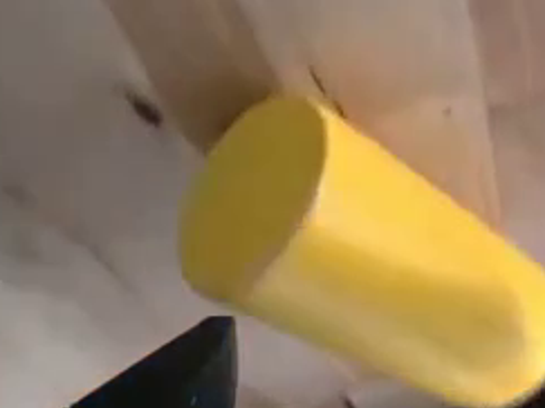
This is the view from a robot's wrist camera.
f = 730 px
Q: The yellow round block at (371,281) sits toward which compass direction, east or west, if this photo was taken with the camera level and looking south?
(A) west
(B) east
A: (A)
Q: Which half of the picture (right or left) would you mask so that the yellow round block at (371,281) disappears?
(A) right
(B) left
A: (A)
